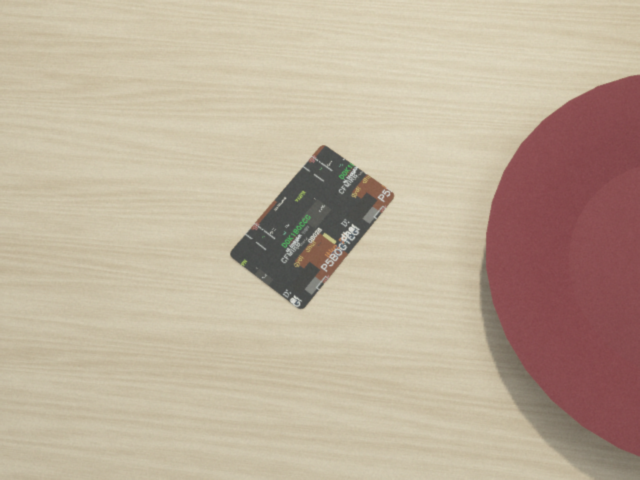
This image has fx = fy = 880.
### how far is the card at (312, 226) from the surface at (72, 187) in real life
~14.5cm

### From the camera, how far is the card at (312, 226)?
~49.6cm

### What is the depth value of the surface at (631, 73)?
~51.3cm

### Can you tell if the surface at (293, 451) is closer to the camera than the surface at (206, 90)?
yep

